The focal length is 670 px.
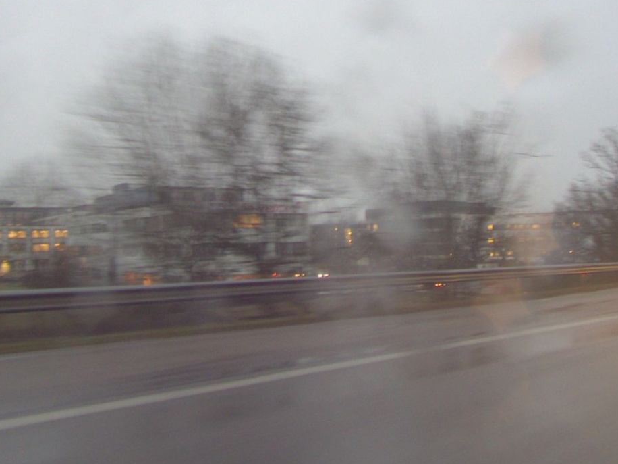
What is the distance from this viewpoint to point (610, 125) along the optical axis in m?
43.0

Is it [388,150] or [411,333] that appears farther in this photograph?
[388,150]

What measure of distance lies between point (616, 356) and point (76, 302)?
740 centimetres

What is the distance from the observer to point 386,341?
32.0 feet

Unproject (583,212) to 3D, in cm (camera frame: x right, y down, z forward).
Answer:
(1832, -129, 4766)

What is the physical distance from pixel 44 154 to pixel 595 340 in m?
30.0

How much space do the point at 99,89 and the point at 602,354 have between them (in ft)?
38.8

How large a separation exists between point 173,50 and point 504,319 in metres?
11.5

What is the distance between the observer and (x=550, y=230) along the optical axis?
1796 inches

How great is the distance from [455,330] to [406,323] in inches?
45.9

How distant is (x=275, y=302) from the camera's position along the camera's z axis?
2689 cm

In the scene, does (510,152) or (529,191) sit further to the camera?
(529,191)

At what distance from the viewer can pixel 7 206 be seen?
33811mm

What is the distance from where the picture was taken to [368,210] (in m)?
29.1

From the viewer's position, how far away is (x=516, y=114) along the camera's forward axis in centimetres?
2322

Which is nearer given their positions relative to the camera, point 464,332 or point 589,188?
point 464,332

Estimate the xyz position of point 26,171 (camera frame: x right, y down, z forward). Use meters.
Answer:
(-14.91, -3.07, 33.93)

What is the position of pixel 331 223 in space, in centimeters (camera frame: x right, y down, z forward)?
(74, -28, 2359)

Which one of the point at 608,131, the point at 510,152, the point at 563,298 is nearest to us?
the point at 563,298

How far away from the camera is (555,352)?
9088 millimetres

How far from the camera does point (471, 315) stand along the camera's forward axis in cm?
1377

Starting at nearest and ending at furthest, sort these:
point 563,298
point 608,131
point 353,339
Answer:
1. point 353,339
2. point 563,298
3. point 608,131

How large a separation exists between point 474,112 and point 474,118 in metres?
0.22
